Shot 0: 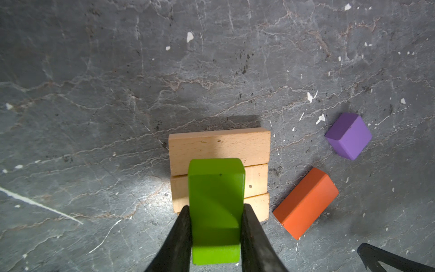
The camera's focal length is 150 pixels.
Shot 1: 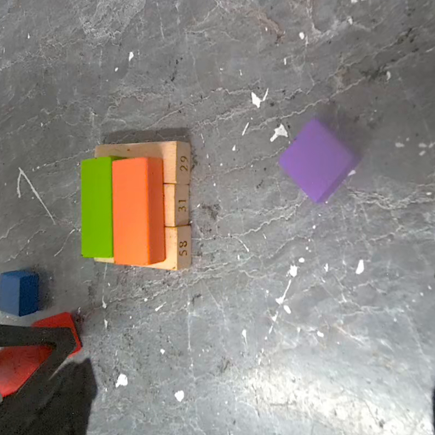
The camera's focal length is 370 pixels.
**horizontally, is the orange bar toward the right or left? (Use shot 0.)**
Right

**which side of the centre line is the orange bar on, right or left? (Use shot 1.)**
Left

